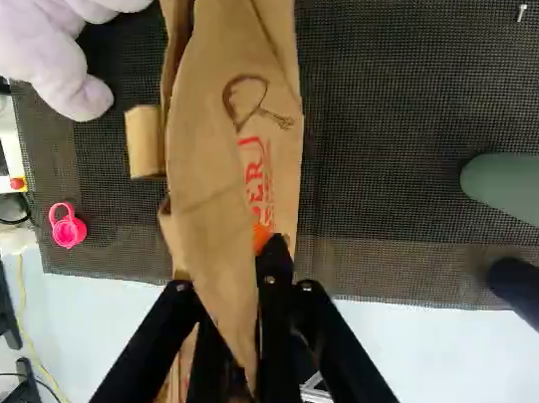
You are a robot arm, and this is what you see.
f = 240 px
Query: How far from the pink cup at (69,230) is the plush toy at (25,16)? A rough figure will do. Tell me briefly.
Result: ~33 centimetres
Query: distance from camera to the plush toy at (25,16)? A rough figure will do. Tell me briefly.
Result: Depth: 27 centimetres.
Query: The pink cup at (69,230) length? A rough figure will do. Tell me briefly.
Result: Probably 8 centimetres.
